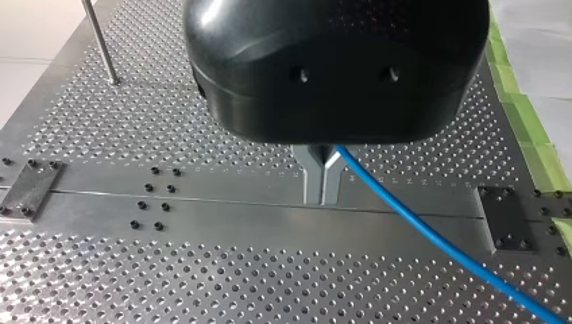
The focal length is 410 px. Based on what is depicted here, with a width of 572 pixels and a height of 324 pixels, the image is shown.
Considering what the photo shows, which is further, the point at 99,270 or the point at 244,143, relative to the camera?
the point at 244,143

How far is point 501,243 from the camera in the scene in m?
0.504

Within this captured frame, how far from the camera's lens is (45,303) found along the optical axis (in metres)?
0.451

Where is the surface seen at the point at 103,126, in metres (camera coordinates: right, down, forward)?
(-0.289, -0.075, 0.633)

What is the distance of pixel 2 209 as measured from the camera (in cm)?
52.2

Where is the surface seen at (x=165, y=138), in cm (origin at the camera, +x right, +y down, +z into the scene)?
(-19.0, -5.5, 62.0)

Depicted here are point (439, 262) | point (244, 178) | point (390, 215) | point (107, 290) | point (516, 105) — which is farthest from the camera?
point (516, 105)

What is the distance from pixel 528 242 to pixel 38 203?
0.621m

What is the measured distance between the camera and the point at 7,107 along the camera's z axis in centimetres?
69.9

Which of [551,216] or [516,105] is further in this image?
[516,105]

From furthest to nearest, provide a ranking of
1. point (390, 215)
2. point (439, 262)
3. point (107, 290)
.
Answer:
point (390, 215)
point (439, 262)
point (107, 290)

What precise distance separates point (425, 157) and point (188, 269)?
36.9cm

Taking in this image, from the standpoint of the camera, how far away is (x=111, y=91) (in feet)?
2.259

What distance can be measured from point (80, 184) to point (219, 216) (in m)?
0.200

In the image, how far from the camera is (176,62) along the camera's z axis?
2.445 feet

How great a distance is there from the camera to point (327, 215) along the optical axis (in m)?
0.534

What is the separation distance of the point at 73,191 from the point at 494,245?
54.7 centimetres

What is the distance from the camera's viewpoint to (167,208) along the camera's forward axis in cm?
53.5

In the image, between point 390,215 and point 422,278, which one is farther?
point 390,215

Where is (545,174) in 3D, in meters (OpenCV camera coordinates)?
(0.364, 0.000, 0.588)

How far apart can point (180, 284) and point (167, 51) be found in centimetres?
47.2

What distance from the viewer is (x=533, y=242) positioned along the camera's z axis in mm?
515

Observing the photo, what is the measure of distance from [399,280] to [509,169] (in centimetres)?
25.6
